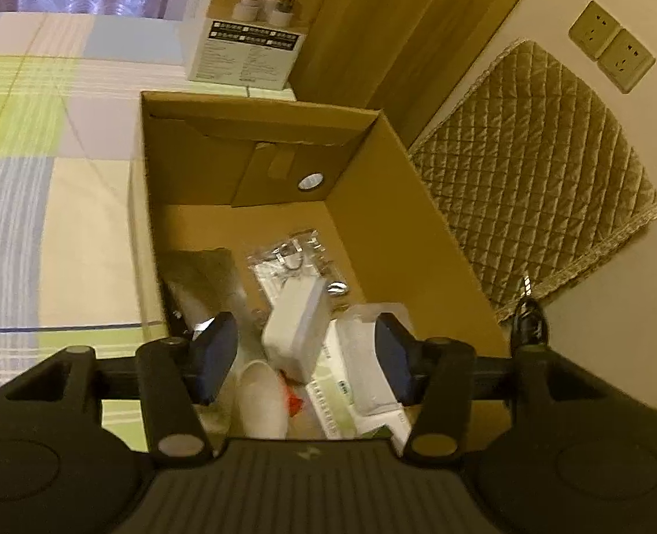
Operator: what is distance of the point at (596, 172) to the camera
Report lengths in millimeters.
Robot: ~582 millimeters
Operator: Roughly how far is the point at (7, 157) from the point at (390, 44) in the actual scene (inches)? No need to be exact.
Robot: ~26 inches
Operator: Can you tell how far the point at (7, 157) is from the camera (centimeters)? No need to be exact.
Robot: ~32 centimeters
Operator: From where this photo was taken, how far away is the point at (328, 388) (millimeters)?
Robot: ~324 millimeters
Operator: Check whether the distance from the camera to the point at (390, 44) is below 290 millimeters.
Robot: nope
